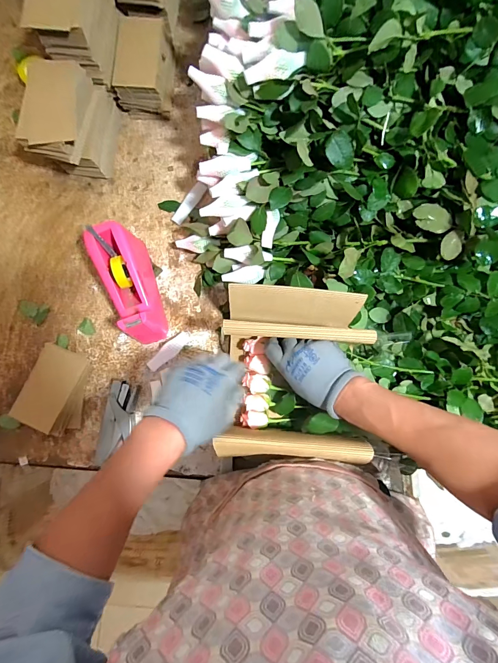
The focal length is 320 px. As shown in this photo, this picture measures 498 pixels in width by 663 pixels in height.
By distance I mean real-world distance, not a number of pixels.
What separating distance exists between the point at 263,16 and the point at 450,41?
265 mm

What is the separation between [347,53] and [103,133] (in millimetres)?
440

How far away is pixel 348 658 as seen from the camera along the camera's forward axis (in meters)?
0.169

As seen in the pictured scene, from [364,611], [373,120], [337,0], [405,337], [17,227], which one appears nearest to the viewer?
[364,611]

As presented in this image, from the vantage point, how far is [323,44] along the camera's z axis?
42.5 centimetres

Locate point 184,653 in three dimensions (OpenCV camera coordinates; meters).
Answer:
(-0.039, 0.193, 0.195)

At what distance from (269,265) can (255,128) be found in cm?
21.1

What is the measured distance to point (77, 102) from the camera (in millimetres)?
534

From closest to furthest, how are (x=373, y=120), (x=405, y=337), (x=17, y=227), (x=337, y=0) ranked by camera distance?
(x=337, y=0) < (x=373, y=120) < (x=405, y=337) < (x=17, y=227)

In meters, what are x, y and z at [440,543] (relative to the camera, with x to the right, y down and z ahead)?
(0.698, 0.774, 1.181)

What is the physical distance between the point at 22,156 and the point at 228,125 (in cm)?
47.6

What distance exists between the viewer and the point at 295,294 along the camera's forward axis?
521mm

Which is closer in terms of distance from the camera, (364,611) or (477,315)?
(364,611)

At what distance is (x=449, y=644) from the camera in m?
0.181

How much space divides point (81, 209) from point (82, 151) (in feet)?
0.378

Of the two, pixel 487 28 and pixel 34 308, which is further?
pixel 34 308

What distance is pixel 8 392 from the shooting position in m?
0.602

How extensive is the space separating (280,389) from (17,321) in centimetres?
51.1

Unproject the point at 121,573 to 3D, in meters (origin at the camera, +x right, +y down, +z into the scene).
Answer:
(-0.406, 0.771, 1.032)

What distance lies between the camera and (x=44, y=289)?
0.624 meters

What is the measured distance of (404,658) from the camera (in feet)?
0.542

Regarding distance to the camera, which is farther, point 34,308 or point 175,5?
point 175,5

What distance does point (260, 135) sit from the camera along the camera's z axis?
503 millimetres
